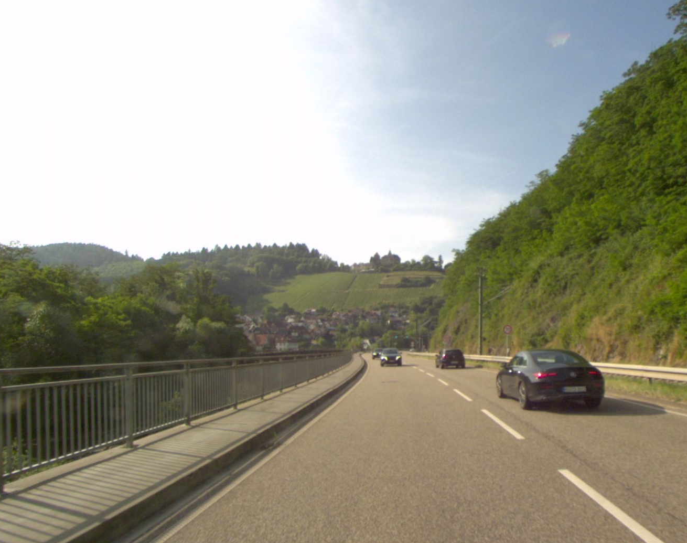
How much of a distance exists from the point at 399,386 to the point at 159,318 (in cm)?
4357

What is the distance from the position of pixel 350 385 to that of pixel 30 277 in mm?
33549

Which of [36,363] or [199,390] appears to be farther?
[36,363]

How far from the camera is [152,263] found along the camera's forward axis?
78121 millimetres

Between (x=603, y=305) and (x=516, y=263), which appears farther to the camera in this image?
(x=516, y=263)

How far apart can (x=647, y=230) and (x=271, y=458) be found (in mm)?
39359

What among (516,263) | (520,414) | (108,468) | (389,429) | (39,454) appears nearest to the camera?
(39,454)

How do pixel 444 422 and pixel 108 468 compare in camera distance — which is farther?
pixel 444 422

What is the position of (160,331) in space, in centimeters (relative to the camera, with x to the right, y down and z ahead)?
(-1988, 703, 5617)

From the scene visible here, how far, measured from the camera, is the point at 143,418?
7590mm

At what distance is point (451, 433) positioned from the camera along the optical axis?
8588 mm

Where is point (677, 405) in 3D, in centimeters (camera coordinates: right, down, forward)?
(749, 293, 943)

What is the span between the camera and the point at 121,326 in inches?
2146

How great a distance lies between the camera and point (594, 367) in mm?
8758

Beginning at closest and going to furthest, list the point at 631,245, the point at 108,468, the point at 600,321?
the point at 108,468
the point at 600,321
the point at 631,245

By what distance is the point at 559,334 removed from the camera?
137 feet

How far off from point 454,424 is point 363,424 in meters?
2.07

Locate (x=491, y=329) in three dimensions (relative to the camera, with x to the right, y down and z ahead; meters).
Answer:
(21.27, 8.22, 65.23)

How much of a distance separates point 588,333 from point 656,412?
28.6 meters

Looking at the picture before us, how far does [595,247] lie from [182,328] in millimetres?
49943

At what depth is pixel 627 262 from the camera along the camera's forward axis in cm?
3710

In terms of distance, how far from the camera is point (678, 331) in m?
24.6

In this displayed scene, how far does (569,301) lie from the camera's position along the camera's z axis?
44793mm
